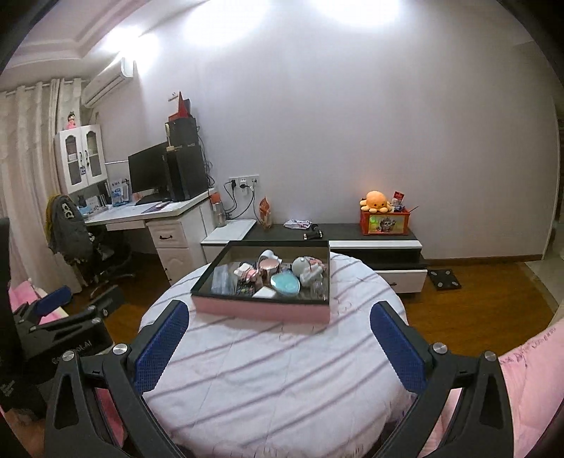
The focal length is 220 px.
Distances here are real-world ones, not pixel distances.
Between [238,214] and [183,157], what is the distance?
2.064 feet

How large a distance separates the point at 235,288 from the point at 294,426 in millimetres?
312

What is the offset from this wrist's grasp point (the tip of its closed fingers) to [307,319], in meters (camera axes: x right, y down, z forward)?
(0.054, 0.107, 0.253)

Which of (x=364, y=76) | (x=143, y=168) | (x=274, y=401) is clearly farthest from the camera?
(x=143, y=168)

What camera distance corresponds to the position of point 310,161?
143.6cm

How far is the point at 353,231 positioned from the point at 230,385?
1328 mm

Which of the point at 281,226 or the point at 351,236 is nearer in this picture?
the point at 351,236

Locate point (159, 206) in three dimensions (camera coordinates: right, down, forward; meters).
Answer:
(-0.846, -0.253, 1.379)

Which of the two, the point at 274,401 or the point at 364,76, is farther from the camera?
the point at 364,76

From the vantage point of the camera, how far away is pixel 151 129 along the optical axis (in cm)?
152.6

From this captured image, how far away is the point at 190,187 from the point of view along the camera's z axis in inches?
55.05

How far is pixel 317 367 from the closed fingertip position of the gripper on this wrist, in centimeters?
23.4

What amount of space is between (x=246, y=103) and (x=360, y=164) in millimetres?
920

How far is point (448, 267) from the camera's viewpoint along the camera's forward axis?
1464 millimetres

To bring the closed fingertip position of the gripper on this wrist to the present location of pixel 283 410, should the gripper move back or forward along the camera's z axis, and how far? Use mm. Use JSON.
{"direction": "forward", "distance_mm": 102}

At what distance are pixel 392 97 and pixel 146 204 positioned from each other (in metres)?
2.063

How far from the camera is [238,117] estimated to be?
1.378 m

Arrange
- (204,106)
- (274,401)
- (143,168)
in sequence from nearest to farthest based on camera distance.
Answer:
(274,401)
(204,106)
(143,168)

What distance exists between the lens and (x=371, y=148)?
51.42 inches

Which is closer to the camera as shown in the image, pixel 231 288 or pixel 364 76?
pixel 231 288

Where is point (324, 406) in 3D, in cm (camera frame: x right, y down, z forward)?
(6.3, 22.3, 22.9)

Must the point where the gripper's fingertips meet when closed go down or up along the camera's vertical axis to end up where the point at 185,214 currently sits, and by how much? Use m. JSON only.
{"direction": "up", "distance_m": 0.210}

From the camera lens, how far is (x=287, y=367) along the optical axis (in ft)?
0.984

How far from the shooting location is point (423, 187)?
1.324m

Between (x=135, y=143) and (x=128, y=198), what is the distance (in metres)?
0.571

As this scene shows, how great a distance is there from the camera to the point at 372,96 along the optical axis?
1136 mm

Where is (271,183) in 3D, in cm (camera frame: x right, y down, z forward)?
(-4.6, -43.0, 155.9)
